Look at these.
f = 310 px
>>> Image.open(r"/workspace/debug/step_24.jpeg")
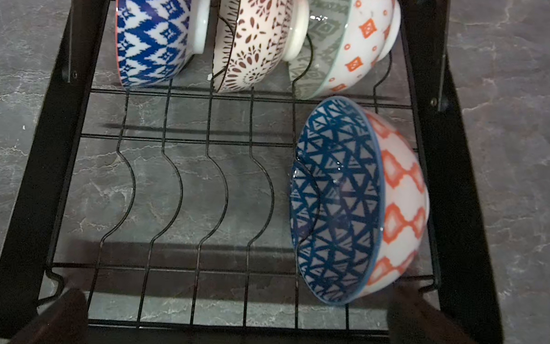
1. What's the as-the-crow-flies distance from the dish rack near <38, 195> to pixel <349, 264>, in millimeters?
Best guess: 209 mm.
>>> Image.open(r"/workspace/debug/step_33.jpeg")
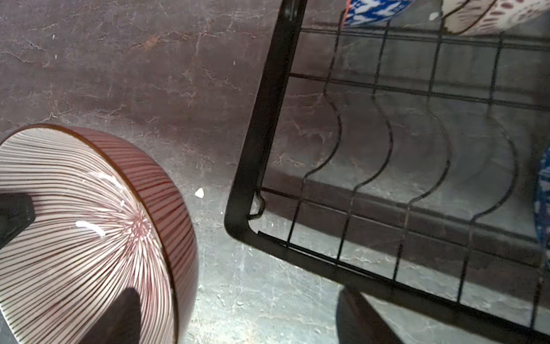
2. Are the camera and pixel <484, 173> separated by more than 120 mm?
yes
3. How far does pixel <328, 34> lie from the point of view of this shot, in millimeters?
Looks like 273 mm.
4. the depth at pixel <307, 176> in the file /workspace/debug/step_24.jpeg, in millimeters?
Roughly 259 mm.
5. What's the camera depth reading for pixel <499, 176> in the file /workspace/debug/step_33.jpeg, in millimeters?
It's 239 mm away.
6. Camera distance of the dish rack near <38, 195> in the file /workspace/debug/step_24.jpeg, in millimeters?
183 mm from the camera.
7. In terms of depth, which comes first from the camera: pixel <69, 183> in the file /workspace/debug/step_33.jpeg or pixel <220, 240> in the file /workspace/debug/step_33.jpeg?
Closer: pixel <69, 183> in the file /workspace/debug/step_33.jpeg
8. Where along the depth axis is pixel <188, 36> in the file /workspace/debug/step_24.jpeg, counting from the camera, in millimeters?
Depth: 205 mm.
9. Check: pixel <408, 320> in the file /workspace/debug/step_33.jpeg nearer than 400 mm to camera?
yes
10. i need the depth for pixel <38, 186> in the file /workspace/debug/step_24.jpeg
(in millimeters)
The camera is 182 mm from pixel <38, 186> in the file /workspace/debug/step_24.jpeg.
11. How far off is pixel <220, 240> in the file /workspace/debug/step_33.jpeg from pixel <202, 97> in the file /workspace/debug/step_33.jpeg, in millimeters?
Roughly 127 mm.
